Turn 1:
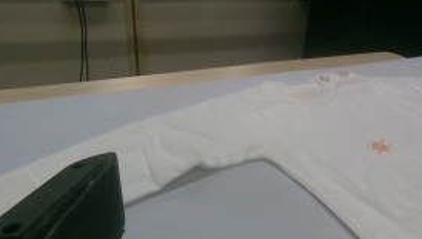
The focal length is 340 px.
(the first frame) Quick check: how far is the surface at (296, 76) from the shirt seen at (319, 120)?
14.6 centimeters.
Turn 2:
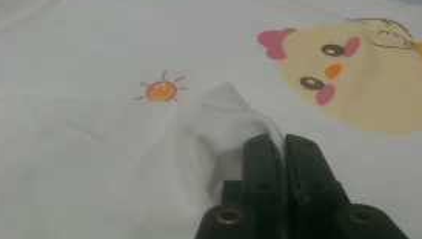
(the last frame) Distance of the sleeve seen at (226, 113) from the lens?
14.9 centimeters.
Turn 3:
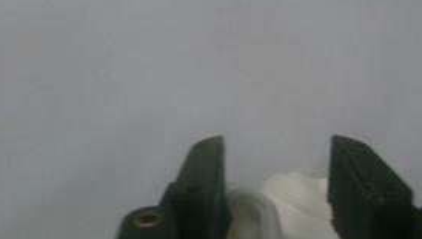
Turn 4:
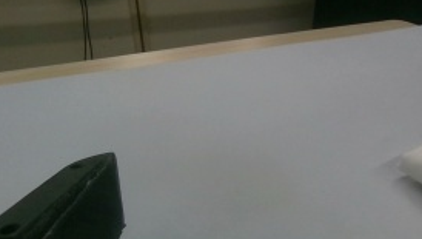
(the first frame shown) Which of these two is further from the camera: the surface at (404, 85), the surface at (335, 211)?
The surface at (404, 85).
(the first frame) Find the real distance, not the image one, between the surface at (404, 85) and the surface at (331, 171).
29.5 centimeters.
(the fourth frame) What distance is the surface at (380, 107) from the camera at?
32.6 centimeters.
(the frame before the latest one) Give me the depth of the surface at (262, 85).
18.1 centimeters.
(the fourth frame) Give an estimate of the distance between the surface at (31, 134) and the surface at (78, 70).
18.7 centimeters.
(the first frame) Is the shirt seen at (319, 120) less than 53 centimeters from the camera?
Yep.
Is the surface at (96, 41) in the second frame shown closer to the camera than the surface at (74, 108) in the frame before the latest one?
Nope.
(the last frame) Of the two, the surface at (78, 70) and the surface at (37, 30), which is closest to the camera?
The surface at (78, 70).
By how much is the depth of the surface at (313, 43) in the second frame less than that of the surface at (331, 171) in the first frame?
8.2 centimeters.
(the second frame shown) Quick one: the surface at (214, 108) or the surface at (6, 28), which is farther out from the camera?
The surface at (6, 28).
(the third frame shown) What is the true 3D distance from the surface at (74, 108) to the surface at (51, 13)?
5.4 centimeters.
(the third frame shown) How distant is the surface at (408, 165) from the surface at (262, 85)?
9.5 centimeters.
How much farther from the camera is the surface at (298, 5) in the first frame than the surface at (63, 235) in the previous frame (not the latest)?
169.3 centimeters.
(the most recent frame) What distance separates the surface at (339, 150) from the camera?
26.5 centimeters.
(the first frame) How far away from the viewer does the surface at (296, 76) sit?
50.0 centimeters.
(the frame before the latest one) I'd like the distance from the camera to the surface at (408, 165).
17.8 centimeters.
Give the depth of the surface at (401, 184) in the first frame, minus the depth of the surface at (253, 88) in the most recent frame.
-8.7 centimeters.
